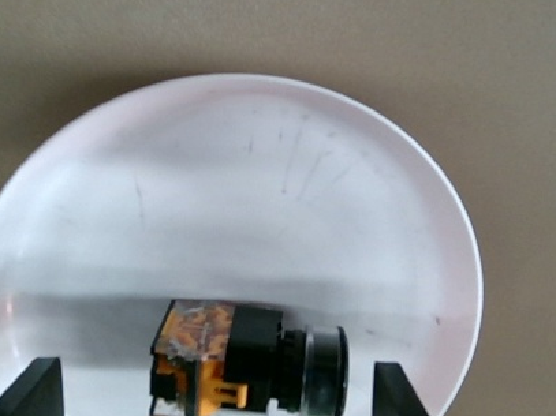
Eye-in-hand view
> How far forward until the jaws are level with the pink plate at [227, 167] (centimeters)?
Approx. 3.2 centimeters.
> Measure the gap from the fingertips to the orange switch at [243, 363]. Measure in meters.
Approx. 0.013 meters.
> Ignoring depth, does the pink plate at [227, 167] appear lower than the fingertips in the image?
No.
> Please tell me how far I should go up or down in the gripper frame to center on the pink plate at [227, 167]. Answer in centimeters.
Up by 6.2 centimeters.
